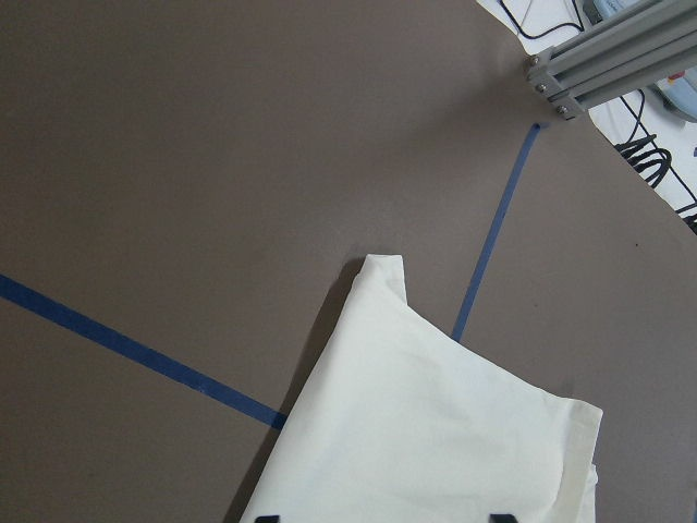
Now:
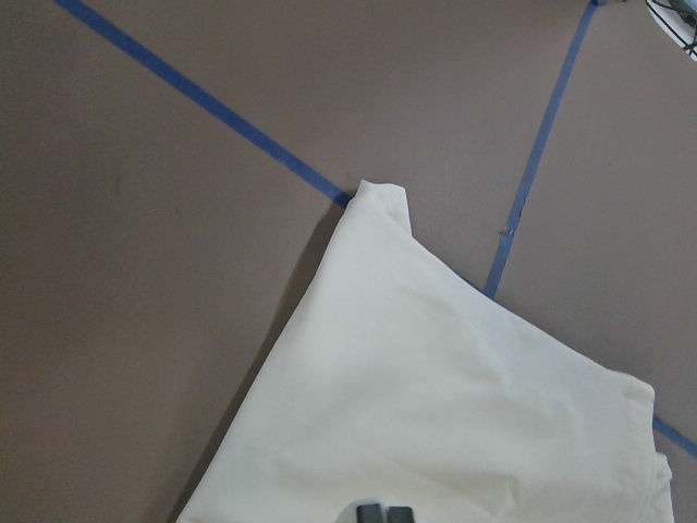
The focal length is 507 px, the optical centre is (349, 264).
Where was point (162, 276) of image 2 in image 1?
out of view
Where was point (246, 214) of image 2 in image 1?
[165, 460]
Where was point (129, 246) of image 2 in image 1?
out of view
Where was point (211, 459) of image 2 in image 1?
out of view
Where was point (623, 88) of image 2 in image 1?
[558, 214]
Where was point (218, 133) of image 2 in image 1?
[133, 378]
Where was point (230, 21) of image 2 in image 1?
[144, 241]
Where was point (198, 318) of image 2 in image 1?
out of view
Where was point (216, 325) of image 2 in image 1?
out of view
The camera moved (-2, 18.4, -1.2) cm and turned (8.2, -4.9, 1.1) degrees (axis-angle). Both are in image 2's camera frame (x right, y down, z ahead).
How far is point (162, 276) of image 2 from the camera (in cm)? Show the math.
Same point in image 1: out of view, so can't triangulate
Estimated depth ≈ 26.3 cm
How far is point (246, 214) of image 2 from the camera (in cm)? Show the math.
Same point in image 1: (165, 460)
Lens distortion: small
With the camera's turn undone = (165, 460) rotated by (-8.2, 4.9, -1.1) degrees = (207, 545)
Disparity in y = 545 - 214 = 331 px
Pixels from centre = 545 - 264 = 281 px
Depth = (focal length * move down - pixels from centre * move ahead) / disparity = (507 * 18.4 - 281 * (-1.2)) / 331 = (9328.8 - (-337.2)) / 331 = 9666 / 331 = 29.2 cm
